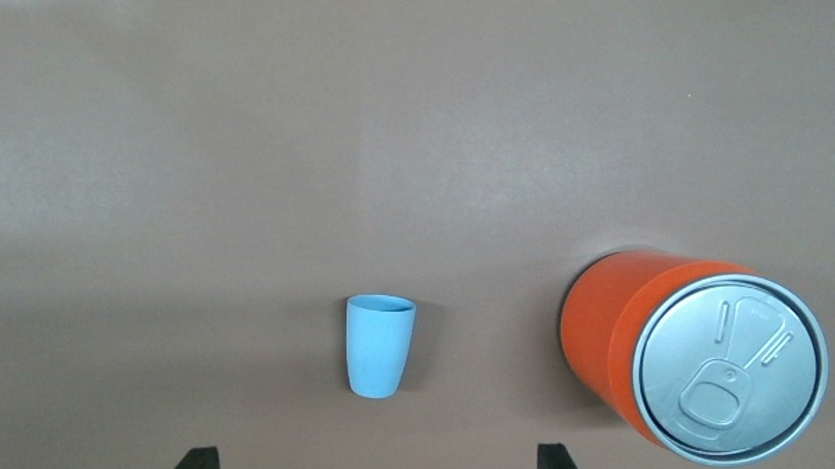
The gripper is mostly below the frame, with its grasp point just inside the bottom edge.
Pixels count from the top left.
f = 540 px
**Question:** I'd like the distance from the camera to the cup at (690,355). (Unit: inches) Answer in a sentence.
**Answer:** The depth of the cup at (690,355) is 17.6 inches.

**Question:** left or right of the jaws: the cup at (690,355)
Answer in a sentence.
**Answer:** Horizontally, the cup at (690,355) is offset from the gripper to the right.

